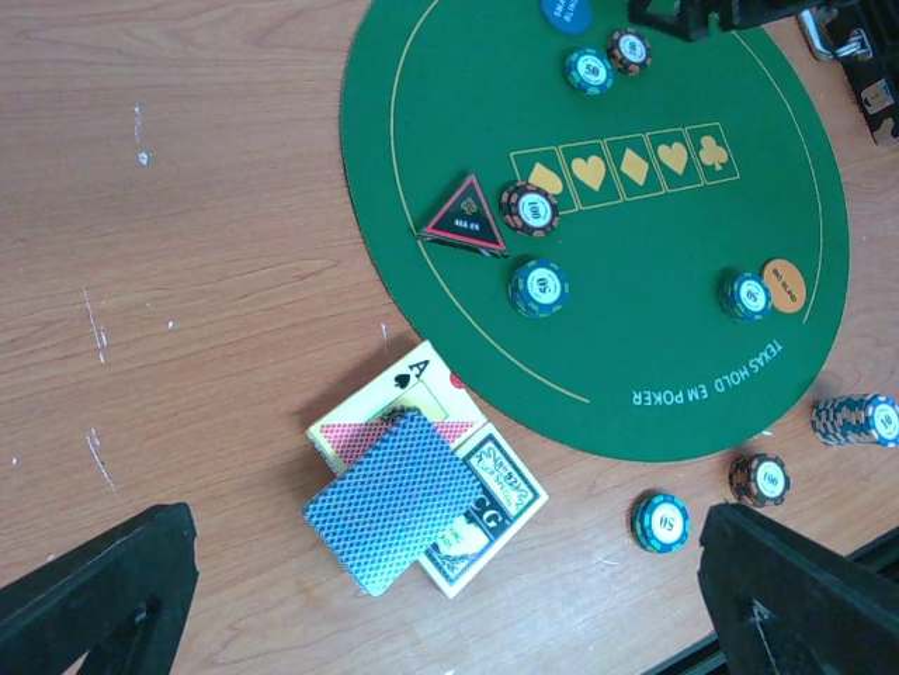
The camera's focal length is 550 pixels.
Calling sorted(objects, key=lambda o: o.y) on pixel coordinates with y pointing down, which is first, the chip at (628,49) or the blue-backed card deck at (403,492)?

the chip

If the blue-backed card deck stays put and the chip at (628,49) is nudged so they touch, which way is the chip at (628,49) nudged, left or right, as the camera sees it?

left

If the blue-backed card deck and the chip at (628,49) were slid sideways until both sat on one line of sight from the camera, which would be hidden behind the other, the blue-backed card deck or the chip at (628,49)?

the chip

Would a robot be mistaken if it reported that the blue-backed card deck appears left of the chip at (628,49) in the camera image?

no

